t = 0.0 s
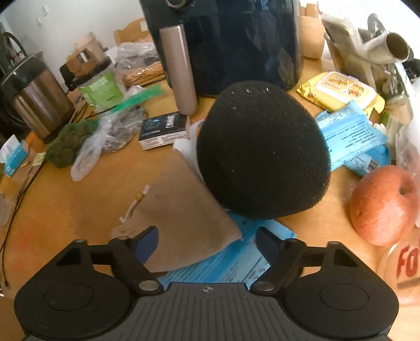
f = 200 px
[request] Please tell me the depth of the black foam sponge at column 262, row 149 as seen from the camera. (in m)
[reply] 0.139 meters
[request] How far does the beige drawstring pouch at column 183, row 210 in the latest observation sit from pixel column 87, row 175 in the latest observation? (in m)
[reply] 0.217 meters
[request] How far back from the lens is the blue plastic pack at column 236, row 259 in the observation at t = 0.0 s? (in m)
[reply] 0.156 meters
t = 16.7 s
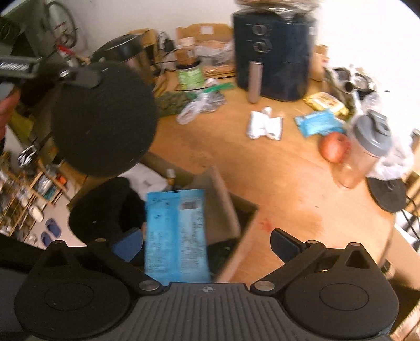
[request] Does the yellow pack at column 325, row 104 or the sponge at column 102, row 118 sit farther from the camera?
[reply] the yellow pack
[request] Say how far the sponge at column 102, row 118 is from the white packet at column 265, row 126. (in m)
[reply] 0.387 meters
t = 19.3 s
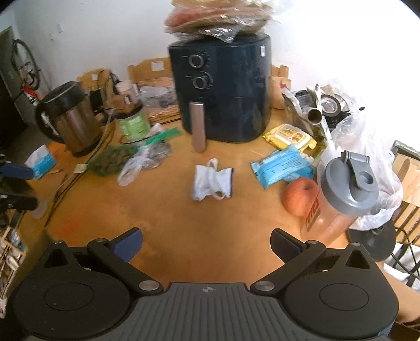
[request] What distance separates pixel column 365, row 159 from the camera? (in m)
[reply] 0.194 meters
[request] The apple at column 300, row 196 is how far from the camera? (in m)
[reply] 0.333 meters
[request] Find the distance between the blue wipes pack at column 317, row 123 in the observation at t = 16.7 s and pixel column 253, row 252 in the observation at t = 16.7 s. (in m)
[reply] 0.369 meters
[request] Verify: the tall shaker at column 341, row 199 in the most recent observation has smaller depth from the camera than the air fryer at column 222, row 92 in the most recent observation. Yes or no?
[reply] yes
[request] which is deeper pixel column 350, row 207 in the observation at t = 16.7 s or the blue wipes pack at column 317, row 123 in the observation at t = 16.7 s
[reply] the blue wipes pack at column 317, row 123 in the observation at t = 16.7 s
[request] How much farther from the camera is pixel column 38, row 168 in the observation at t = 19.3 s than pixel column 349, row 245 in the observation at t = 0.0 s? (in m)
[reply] 0.403 meters
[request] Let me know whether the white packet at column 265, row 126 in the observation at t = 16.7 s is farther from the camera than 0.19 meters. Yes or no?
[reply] yes
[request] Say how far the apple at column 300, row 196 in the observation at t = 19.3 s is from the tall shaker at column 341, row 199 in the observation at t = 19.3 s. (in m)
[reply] 0.138 meters
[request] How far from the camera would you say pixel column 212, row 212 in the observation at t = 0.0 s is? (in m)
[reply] 0.156 meters
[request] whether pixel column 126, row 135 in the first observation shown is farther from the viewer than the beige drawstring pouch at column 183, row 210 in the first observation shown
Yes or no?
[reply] yes
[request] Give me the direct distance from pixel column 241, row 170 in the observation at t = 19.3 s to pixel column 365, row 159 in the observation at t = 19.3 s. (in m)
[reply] 0.294 meters
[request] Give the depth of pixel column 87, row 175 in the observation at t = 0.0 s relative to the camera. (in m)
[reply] 0.284 meters
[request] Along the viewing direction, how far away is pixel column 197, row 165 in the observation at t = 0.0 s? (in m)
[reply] 0.170 meters
